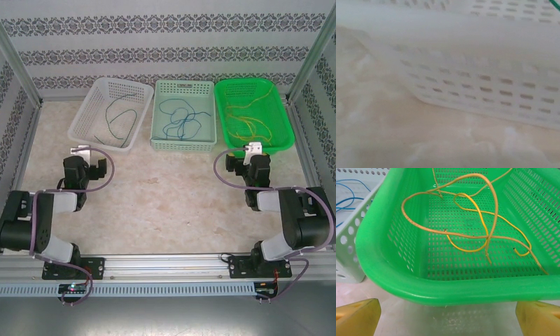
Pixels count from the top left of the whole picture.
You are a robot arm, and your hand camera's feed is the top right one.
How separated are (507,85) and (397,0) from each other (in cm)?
10.0

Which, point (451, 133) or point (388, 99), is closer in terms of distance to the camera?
point (451, 133)

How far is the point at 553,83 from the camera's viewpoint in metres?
0.122

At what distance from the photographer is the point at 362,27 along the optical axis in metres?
0.102

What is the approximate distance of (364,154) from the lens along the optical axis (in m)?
0.184

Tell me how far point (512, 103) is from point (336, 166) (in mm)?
120

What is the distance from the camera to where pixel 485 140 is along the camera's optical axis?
0.586 ft

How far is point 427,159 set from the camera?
0.175 meters

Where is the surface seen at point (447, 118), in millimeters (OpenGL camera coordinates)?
(0, -25, -194)

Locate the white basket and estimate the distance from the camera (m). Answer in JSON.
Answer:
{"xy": [456, 20], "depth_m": 0.090}

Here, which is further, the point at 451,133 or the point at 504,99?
the point at 451,133

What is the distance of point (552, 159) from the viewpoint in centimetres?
16.3

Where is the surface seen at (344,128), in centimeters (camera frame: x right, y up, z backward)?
(-7.4, -3.2, -20.0)

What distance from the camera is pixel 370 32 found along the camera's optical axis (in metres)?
0.102

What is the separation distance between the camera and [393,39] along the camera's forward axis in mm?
99

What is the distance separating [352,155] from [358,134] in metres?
0.016

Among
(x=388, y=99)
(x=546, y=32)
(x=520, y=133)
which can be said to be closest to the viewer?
(x=546, y=32)

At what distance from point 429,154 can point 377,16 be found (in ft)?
0.344
